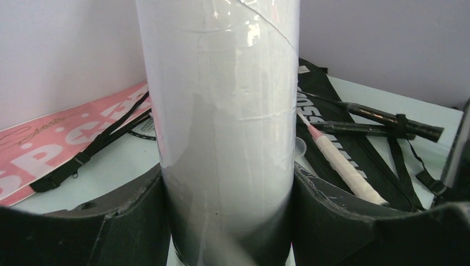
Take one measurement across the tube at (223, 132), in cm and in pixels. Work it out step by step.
Physical span ≈ 5.3 cm
Opposite edges: (156, 132), (294, 132)
Span in pixels = 294 − 156 = 138 px
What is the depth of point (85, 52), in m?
0.585
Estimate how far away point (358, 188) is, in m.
0.357
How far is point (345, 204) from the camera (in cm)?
7.6
